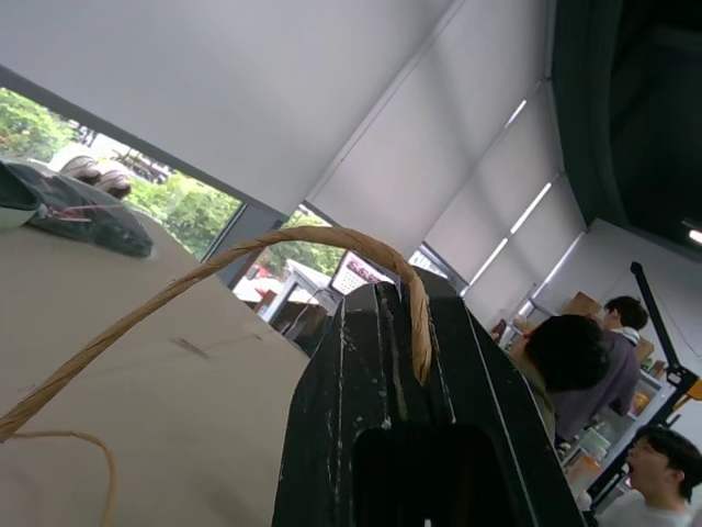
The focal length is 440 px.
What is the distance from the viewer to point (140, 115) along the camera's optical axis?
0.93 meters

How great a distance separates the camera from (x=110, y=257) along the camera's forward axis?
64.4cm

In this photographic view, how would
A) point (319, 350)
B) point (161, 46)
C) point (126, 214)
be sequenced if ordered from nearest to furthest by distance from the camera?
point (319, 350) < point (126, 214) < point (161, 46)

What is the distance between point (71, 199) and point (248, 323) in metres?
0.34

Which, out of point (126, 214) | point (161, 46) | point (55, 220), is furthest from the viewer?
point (161, 46)

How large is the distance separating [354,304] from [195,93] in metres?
1.06

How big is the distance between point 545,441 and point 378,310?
32 millimetres

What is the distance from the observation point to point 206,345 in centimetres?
59.1

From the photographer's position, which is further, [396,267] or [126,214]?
[126,214]

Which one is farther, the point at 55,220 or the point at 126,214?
the point at 126,214

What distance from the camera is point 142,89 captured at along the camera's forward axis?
89.2 centimetres

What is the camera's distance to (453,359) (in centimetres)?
6.4

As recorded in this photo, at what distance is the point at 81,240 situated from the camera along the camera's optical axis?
0.61m

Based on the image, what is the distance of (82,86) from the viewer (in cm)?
80.0

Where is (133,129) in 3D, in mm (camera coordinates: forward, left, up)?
(931, 473, 289)

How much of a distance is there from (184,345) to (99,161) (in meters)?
0.87

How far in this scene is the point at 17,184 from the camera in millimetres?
529

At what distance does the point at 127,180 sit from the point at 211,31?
501 mm

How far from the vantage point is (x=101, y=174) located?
3.767 feet

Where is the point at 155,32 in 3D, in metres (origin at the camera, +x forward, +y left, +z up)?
(0.847, 0.388, 0.454)

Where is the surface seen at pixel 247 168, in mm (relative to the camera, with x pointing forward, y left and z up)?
(1292, 311, 281)

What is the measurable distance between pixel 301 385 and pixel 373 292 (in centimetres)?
2.2

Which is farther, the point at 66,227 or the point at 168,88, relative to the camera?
the point at 168,88
